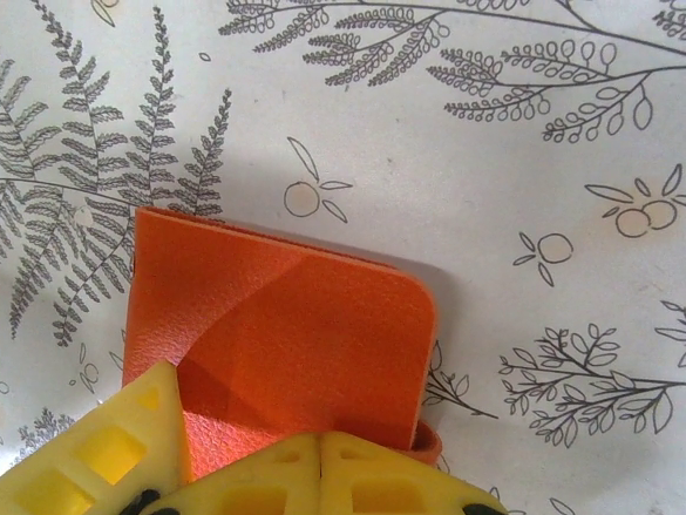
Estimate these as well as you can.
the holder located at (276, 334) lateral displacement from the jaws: Left by 1 cm.
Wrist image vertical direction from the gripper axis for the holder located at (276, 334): Up.
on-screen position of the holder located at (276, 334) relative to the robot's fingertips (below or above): Above.
